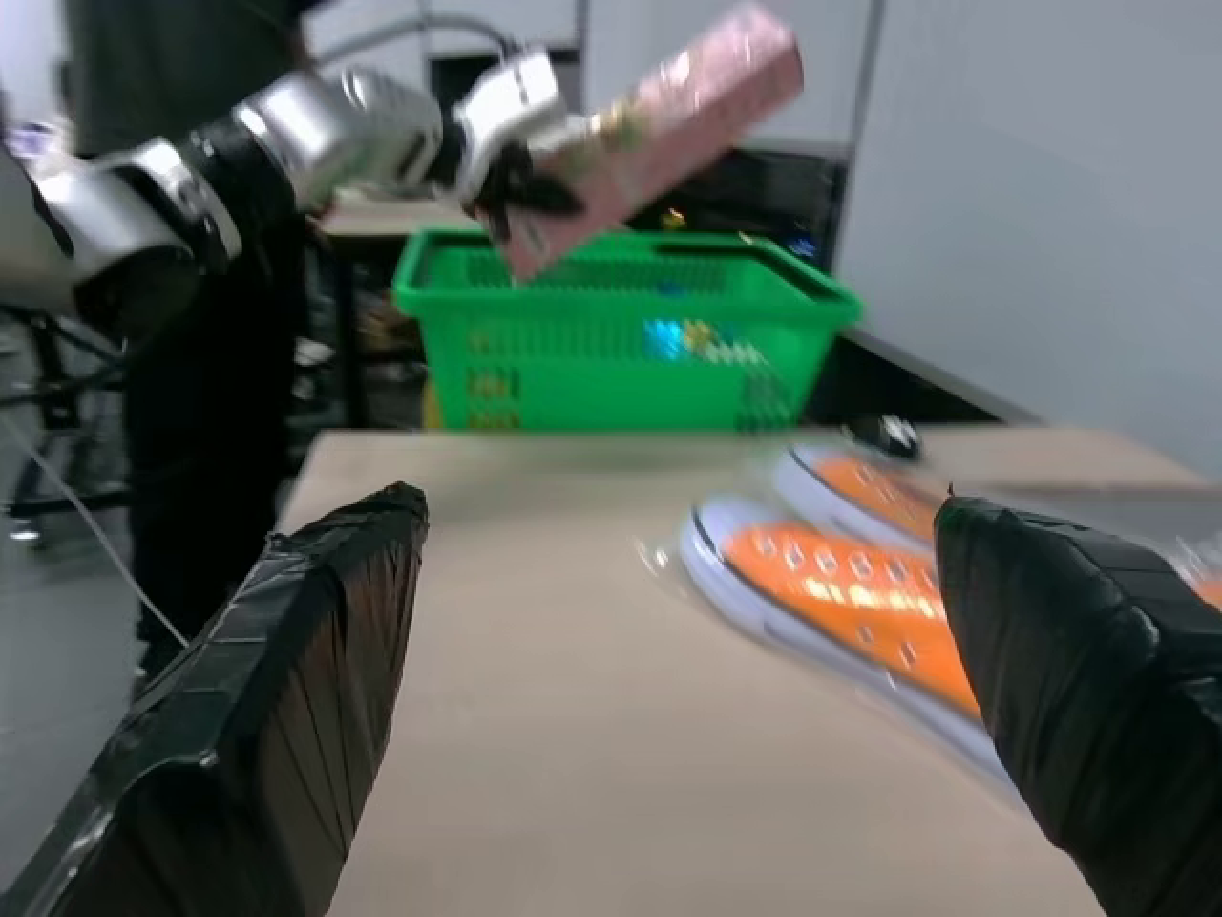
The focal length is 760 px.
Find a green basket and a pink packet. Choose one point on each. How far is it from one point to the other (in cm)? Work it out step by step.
Green basket: at (510, 352), depth ≈ 63.0 cm
Pink packet: at (684, 115), depth ≈ 47.8 cm
Offset across the image ≈ 18.3 cm
Depth offset = 63.0 - 47.8 = 15.2 cm
Total distance = sqrt(offset across the image^2 + depth offset^2) = sqrt(18.3^2 + 15.2^2) = 23.8 cm
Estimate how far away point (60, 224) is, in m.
0.333
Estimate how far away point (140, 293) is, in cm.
36.2
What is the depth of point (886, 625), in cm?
35.5
